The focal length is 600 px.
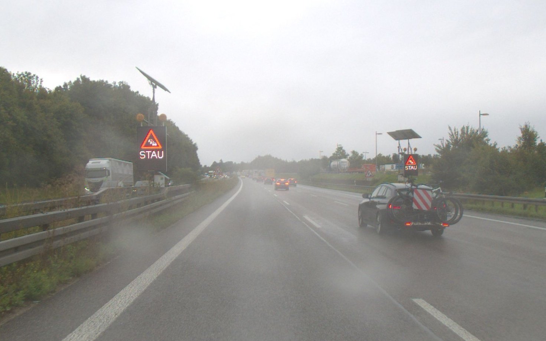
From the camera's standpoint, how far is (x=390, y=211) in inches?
598

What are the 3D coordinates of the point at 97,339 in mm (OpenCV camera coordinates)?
(-1736, 1596, 5897)

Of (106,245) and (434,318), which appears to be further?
(106,245)

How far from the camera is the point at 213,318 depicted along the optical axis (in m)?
6.82

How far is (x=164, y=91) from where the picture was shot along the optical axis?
98.9ft

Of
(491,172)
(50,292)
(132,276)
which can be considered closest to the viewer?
(50,292)

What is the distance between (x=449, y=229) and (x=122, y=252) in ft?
25.5

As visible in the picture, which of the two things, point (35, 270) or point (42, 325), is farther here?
point (35, 270)

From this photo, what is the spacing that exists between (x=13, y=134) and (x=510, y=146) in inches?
2152

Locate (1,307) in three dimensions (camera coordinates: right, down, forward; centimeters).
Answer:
(-294, 141, 646)

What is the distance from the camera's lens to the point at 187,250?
13258 mm

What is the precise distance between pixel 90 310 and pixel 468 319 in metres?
4.36

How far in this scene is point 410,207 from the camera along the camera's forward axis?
1495 centimetres

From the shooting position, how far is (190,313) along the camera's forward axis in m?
6.97

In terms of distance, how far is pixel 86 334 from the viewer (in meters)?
5.97

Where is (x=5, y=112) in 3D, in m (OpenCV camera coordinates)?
(-30.96, -6.41, 69.30)

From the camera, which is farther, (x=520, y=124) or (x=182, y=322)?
(x=520, y=124)

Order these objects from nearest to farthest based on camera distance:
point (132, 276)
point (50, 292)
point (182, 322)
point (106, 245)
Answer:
point (182, 322), point (50, 292), point (132, 276), point (106, 245)

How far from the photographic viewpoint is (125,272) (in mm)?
10026

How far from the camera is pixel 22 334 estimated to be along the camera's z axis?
19.7ft

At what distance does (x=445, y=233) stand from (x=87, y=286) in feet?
30.3

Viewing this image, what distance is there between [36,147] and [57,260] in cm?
6957

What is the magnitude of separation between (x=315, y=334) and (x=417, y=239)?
9271 mm
